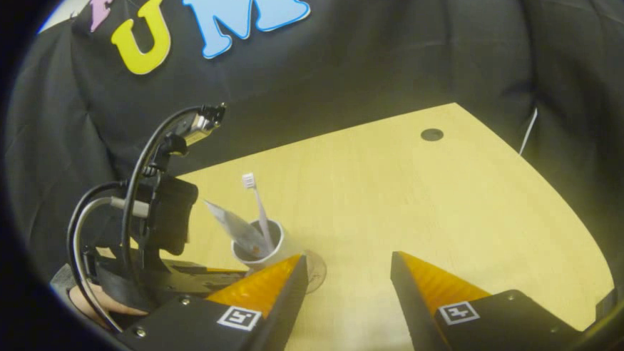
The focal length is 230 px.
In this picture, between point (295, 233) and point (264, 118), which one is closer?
point (295, 233)

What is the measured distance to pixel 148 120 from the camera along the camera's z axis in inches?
28.89

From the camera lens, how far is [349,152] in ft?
1.790

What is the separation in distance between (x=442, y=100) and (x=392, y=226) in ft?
1.467

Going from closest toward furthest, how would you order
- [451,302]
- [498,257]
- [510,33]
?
[451,302], [498,257], [510,33]

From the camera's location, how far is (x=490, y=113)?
0.494m

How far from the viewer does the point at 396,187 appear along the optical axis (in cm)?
40.0

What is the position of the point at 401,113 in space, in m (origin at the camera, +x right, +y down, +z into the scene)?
(0.250, -0.196, 0.590)

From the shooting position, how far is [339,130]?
655mm

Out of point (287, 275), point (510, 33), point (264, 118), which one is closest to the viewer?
point (287, 275)

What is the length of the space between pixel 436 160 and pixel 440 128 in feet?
0.444

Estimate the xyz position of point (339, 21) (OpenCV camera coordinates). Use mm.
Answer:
(52, -415, 432)

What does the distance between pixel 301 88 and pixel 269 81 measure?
9.3 cm

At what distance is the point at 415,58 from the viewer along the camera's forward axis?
46.5 centimetres

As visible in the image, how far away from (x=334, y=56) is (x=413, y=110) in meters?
0.279

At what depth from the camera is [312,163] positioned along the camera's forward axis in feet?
1.845

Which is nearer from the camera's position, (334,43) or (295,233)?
(295,233)

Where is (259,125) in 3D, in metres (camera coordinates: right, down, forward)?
(-0.165, -0.174, 0.689)

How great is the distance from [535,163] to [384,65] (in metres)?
0.576

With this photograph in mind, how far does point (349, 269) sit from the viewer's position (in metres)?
0.309

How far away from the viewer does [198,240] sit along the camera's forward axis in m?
0.467

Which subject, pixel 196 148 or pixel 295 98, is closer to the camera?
pixel 295 98

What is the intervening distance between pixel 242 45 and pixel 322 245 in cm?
59.3
